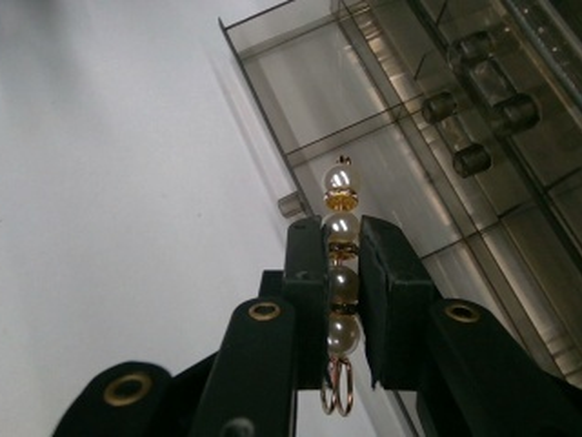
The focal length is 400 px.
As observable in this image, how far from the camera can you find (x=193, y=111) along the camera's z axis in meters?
0.223

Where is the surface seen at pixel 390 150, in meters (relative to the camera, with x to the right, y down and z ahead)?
(0.052, -0.036, 0.208)

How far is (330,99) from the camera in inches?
8.62

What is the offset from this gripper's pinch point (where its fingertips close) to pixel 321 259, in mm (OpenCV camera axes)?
(-5, 2, -34)

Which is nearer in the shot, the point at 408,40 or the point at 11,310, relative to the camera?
the point at 408,40

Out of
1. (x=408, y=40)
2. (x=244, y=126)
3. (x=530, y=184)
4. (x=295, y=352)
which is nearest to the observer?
(x=295, y=352)

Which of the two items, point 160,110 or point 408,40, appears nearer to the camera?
point 408,40

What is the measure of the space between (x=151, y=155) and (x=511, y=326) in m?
0.201

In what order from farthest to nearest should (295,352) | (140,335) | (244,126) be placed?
1. (244,126)
2. (140,335)
3. (295,352)

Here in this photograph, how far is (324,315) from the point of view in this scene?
0.238 ft

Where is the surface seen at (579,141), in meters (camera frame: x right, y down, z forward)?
(0.079, -0.021, 0.106)

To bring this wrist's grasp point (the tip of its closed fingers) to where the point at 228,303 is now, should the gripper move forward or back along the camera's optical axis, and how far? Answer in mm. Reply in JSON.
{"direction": "forward", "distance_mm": 81}

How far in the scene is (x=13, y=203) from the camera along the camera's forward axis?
8.46 inches

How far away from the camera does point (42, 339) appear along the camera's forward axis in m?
0.194

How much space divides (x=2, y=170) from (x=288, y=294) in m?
0.221

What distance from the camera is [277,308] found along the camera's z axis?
0.226 feet

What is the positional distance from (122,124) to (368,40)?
147mm

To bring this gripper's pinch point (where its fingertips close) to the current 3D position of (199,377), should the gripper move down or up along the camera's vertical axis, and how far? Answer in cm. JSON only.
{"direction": "down", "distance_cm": 2.0}

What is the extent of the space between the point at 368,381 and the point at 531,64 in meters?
0.141

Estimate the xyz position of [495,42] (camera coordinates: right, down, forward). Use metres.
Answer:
(0.064, -0.055, 0.121)

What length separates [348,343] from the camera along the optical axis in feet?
0.284

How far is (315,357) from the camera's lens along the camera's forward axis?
0.073 meters

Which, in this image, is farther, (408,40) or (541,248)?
(408,40)

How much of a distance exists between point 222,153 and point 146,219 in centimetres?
5.3

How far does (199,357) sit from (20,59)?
0.208 meters

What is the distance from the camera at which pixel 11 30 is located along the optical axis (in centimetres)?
24.7

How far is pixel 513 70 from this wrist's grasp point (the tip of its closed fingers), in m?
0.077
